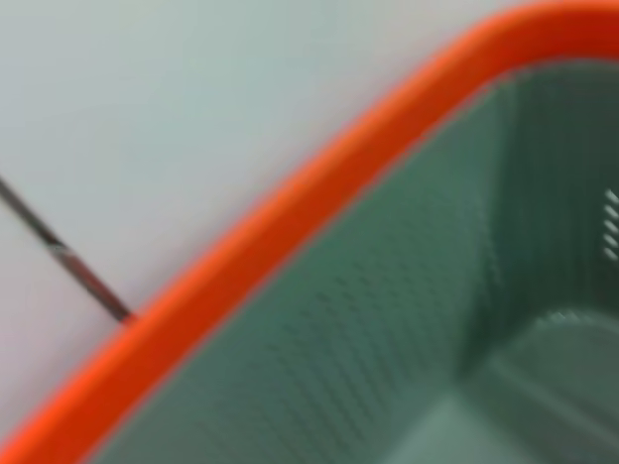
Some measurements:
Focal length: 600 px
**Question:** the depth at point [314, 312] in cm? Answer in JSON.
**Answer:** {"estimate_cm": 25.1}

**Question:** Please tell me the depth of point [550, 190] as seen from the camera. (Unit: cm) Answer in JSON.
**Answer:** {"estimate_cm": 29.5}

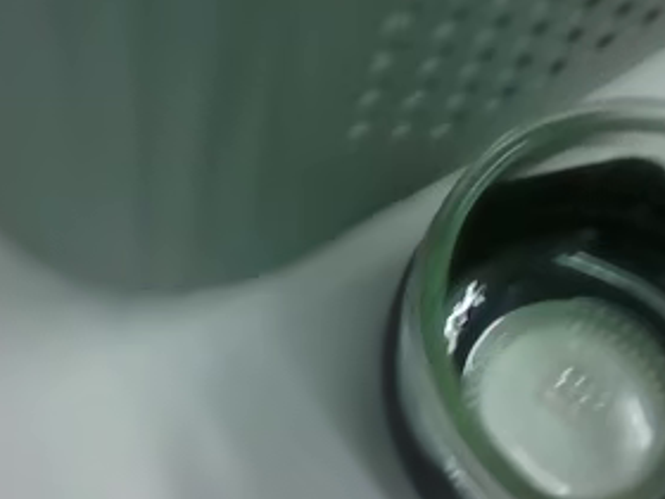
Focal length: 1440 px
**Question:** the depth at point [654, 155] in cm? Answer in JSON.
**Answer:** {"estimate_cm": 24.3}

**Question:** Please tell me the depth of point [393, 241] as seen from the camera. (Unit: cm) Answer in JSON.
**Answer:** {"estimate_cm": 26.6}

